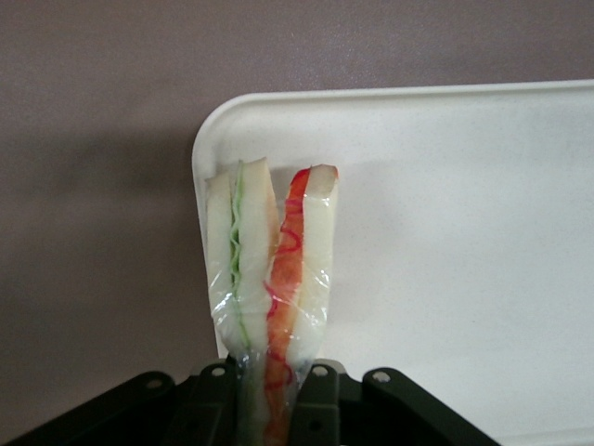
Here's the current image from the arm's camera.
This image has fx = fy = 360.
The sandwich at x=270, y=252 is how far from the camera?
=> It's 129 millimeters away.
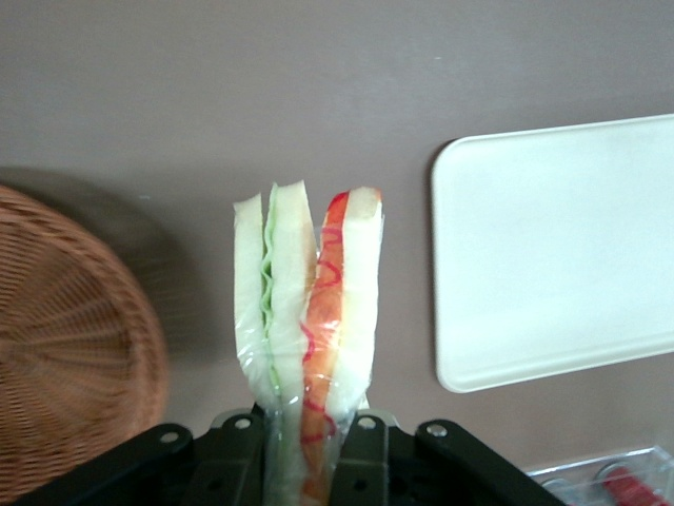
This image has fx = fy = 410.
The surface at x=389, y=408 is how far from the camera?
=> It's 446 millimeters away.
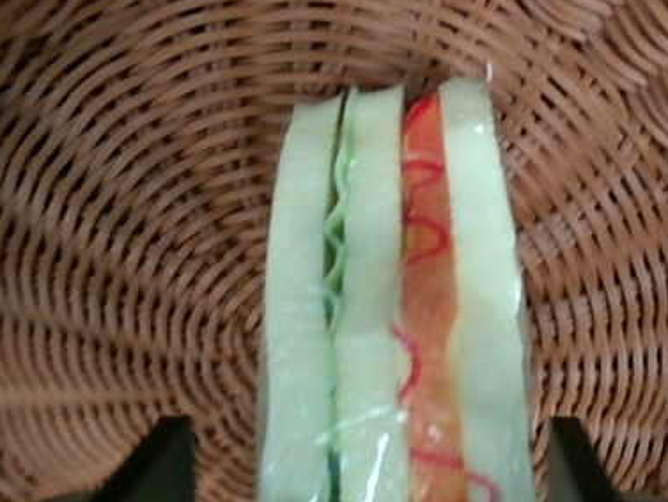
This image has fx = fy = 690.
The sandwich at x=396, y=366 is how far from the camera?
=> It's 125 millimeters away.
